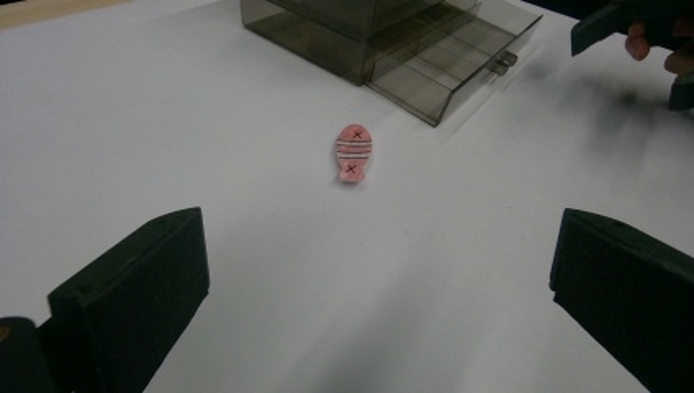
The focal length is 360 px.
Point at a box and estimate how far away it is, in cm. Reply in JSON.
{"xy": [385, 41], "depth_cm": 27.1}
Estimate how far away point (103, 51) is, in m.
0.265
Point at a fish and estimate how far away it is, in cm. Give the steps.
Position in the image: (352, 153)
Endpoints: (336, 153), (370, 153)
Size in pixels = 370 - 336 = 34 px
True size: about 2.2 cm
Distance from the camera = focal length * true size / size in pixels = 360 * 2.2 / 34 = 23.3 cm
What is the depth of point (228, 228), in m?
0.181
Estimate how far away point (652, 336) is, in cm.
6.6
